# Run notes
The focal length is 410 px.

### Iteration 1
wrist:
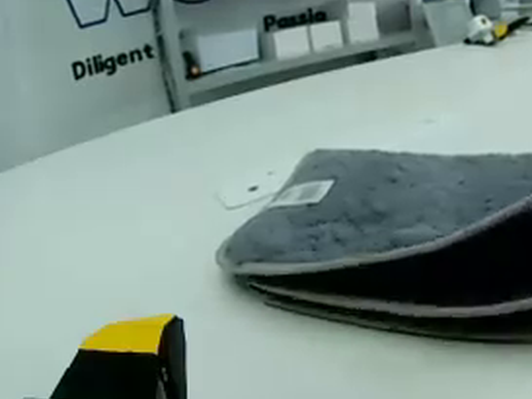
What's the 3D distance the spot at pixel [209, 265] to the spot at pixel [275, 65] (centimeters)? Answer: 201.8cm.
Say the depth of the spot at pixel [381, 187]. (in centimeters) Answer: 26.1cm.
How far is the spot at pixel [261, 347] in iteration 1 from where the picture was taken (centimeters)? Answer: 19.5cm.
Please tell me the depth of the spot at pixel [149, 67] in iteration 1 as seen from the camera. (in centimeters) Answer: 233.5cm.

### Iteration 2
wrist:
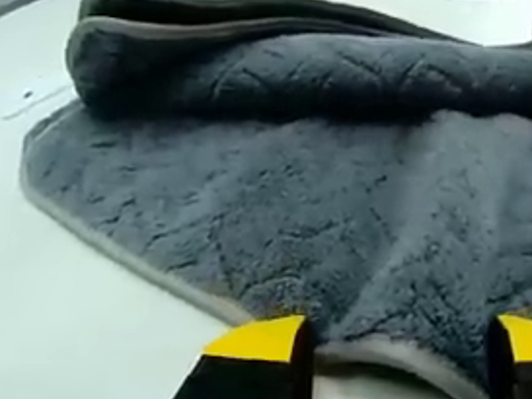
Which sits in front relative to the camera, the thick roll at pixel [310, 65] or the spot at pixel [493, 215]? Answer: The spot at pixel [493, 215].
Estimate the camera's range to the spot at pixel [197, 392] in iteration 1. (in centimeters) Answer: 17.7cm.
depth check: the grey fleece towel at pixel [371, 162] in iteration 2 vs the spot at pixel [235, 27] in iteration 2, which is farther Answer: The spot at pixel [235, 27] in iteration 2.

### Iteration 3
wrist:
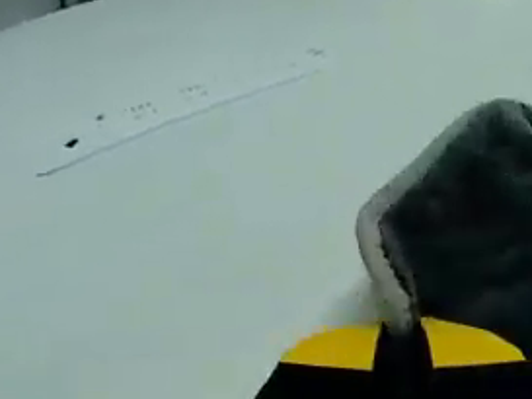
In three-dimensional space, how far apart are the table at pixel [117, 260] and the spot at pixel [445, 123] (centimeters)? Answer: 20.5cm.

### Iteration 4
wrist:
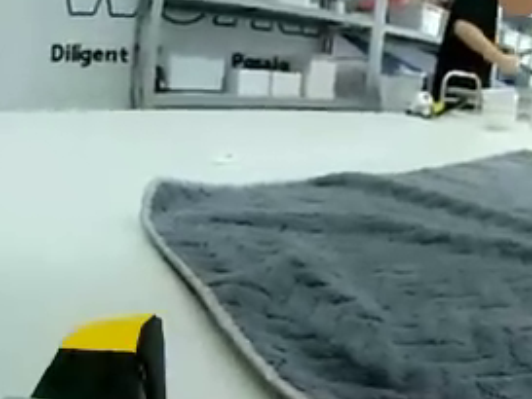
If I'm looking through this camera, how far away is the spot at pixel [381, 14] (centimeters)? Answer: 245.2cm.
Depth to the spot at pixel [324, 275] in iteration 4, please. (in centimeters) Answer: 21.4cm.
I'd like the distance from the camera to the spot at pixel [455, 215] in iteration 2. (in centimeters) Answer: 13.0cm.
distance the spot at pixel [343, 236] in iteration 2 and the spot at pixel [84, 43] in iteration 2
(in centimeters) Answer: 17.7cm.
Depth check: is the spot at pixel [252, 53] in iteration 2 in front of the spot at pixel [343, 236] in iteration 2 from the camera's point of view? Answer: No.
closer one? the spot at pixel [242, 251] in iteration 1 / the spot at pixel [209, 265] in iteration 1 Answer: The spot at pixel [242, 251] in iteration 1.
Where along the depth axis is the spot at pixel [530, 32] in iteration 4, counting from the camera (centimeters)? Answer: 408.0cm.
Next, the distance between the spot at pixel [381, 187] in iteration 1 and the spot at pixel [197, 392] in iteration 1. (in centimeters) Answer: 16.9cm.
